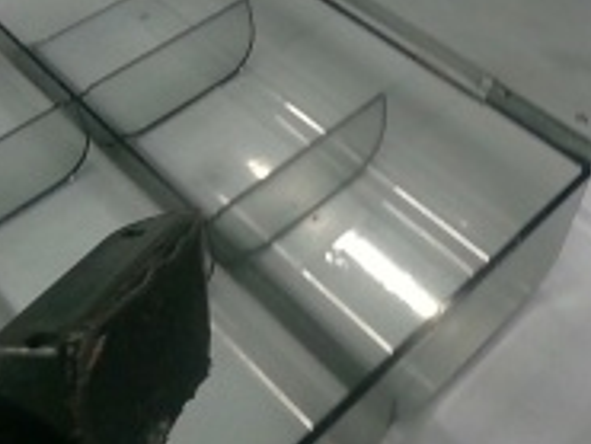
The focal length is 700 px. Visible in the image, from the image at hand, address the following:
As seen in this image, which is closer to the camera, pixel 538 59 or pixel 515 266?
pixel 515 266

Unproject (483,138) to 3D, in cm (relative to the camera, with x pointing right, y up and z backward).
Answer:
(4.6, 2.0, -16.3)

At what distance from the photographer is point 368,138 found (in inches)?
7.58

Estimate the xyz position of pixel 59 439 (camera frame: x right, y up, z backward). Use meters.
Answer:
(-0.021, -0.020, -0.068)

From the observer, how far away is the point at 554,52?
22.6cm

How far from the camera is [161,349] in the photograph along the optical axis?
0.083 meters

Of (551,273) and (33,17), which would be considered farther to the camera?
(33,17)

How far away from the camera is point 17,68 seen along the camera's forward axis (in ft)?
0.776

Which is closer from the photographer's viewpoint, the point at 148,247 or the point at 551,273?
the point at 148,247

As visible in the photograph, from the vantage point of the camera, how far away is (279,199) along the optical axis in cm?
19.4

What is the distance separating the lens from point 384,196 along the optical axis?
19.5 cm

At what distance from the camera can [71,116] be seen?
0.203 meters

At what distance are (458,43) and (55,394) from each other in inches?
7.83

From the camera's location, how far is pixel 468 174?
183 millimetres

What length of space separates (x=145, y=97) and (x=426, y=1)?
0.345 feet

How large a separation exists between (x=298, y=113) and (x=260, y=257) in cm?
5.3

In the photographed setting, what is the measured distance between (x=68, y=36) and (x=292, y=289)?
0.131m

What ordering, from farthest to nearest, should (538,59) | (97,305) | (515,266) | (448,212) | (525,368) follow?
(538,59) > (448,212) > (525,368) > (515,266) > (97,305)

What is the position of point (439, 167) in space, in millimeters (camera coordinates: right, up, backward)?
(41, 15, -193)

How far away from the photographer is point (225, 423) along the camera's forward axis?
165mm

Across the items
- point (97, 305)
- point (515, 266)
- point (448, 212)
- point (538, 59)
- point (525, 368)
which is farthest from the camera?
point (538, 59)

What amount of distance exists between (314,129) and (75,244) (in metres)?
0.075

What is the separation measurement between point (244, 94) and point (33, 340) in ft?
0.544
